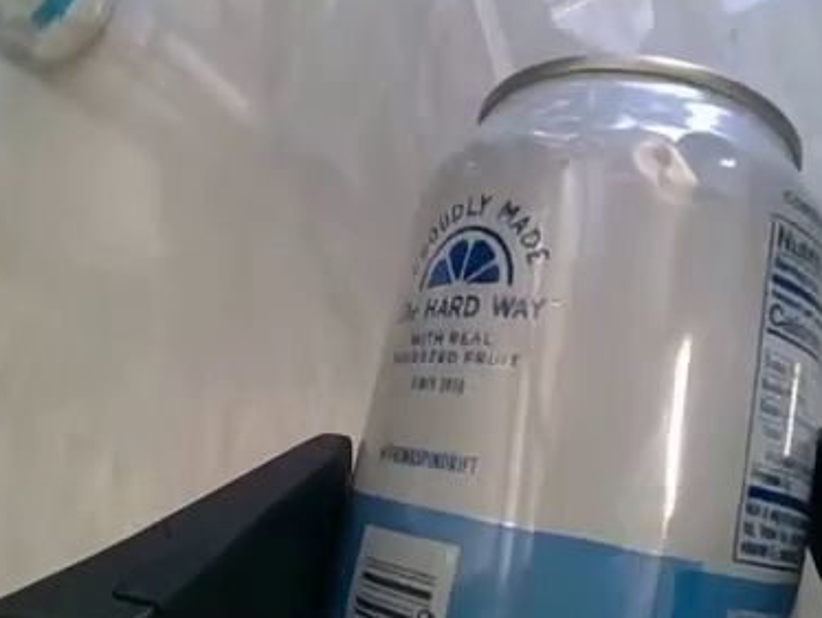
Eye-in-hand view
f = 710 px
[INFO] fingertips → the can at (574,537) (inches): 1.4
